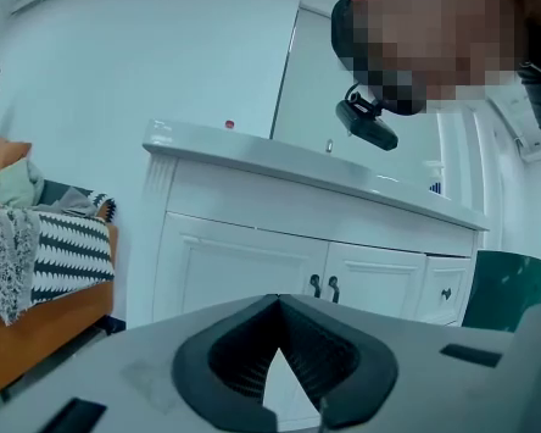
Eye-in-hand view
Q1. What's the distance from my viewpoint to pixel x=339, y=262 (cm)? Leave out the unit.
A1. 33.2

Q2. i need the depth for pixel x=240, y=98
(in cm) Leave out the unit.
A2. 75.2

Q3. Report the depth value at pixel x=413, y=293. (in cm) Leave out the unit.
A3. 37.4

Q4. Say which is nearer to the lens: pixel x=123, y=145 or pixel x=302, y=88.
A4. pixel x=123, y=145

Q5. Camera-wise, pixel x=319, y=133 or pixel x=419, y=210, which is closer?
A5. pixel x=419, y=210

